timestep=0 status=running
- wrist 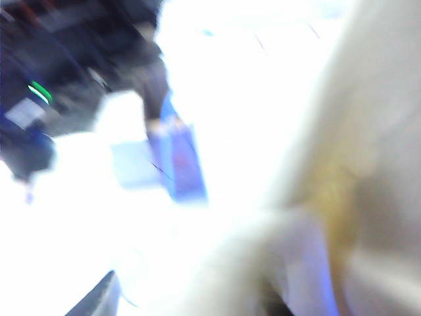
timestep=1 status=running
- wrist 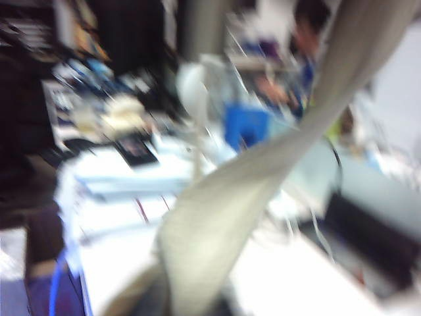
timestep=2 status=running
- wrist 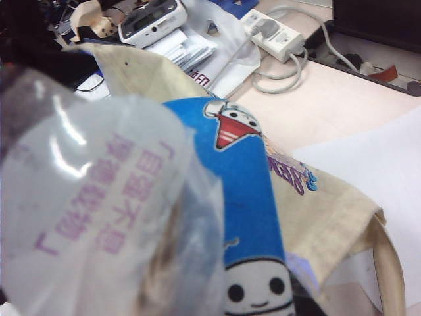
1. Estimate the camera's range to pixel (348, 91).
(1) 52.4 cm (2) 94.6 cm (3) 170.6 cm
1
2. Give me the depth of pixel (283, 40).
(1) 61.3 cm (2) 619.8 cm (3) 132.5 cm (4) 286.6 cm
1
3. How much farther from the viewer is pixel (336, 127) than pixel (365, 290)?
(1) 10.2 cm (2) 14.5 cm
2
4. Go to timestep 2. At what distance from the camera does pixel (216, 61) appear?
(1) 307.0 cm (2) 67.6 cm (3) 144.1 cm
2
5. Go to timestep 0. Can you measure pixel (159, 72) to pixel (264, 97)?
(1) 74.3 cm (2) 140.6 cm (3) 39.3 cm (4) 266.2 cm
1
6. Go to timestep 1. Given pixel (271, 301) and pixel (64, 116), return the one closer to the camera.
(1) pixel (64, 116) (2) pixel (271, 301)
2
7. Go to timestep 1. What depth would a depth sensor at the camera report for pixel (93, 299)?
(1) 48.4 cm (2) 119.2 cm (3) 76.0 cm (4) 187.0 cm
1
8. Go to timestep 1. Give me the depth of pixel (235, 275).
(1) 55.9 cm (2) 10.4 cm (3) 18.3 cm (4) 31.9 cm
1
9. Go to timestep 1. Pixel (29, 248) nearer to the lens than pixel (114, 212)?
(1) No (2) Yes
1
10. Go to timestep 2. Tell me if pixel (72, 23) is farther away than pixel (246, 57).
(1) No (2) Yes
2
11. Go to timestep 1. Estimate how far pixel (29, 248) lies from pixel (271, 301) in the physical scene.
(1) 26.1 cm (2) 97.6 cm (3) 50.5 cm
2
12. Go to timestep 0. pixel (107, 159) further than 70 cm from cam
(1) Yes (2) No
2
